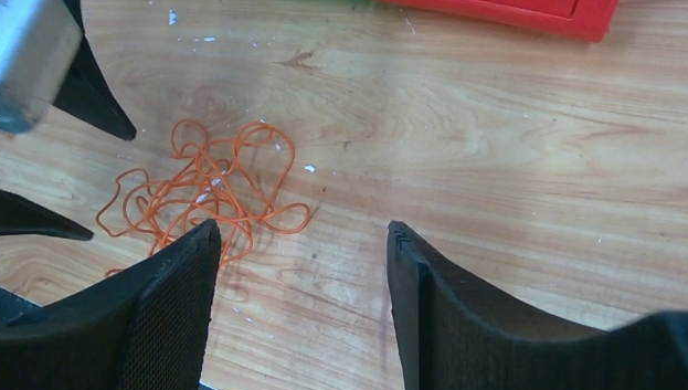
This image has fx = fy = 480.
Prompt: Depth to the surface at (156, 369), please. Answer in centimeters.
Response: approx. 9.1 centimeters

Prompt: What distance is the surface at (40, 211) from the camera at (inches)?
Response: approx. 8.6 inches

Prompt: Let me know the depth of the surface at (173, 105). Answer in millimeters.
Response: approx. 322 millimeters

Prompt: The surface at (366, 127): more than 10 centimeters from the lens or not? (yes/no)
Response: yes

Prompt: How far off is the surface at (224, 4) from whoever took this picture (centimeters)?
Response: approx. 32.3 centimeters

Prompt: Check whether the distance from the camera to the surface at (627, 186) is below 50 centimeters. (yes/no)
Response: yes

